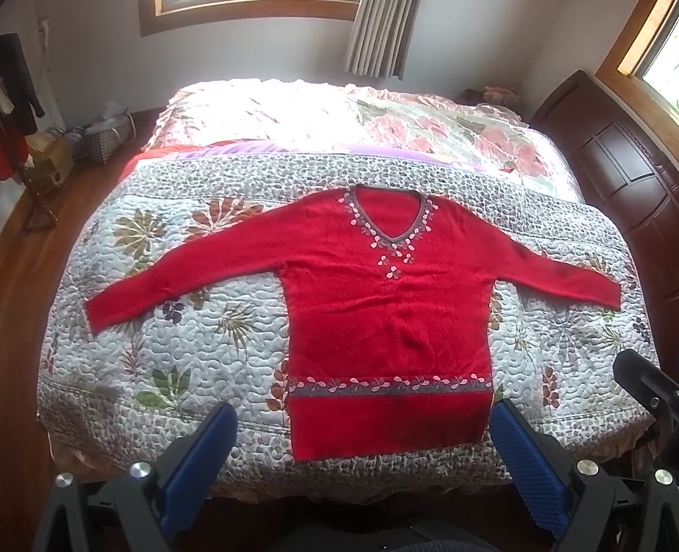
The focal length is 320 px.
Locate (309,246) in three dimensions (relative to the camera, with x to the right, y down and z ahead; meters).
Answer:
(-0.060, -0.060, 0.630)

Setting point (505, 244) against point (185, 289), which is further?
point (505, 244)

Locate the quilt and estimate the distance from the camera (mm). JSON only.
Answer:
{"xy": [169, 358], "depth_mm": 498}

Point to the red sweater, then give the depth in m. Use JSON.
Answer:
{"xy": [389, 322], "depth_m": 0.559}

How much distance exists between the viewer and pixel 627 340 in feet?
1.757

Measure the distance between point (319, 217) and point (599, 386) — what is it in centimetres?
74.3

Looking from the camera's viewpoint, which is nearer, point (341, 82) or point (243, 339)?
point (243, 339)

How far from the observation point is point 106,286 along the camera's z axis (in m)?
0.532

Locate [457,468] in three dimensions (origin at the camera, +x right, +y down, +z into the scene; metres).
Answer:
(0.224, 0.365, 0.494)

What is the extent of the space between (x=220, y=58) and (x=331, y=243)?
1.847m

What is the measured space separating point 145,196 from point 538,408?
1029mm

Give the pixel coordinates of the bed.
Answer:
(614, 131)

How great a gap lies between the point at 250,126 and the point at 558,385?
1351 mm

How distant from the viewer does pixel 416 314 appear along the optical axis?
1.869 ft

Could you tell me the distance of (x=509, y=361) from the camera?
1.775ft

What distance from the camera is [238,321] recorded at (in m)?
0.546

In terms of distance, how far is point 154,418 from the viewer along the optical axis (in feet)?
1.474

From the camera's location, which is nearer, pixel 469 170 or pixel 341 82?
pixel 469 170

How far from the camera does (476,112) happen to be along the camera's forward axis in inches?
54.60

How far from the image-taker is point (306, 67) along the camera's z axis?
1.710 metres
